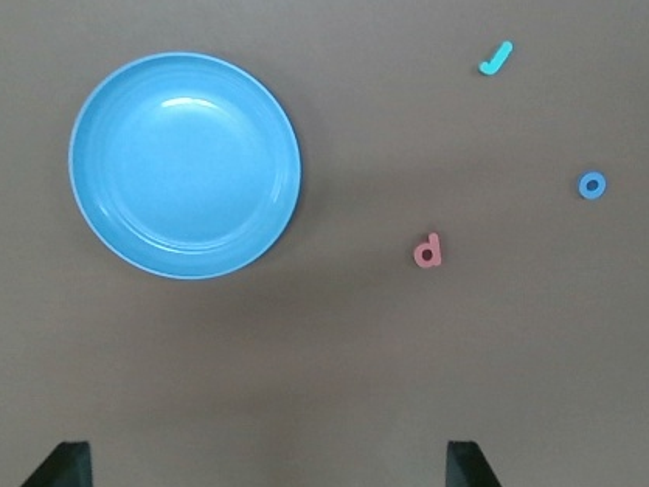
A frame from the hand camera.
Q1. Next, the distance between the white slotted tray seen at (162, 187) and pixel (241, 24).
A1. I can't see the white slotted tray here.

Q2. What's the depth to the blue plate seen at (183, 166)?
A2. Its depth is about 529 millimeters.

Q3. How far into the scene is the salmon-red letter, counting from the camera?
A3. Close to 568 millimeters.

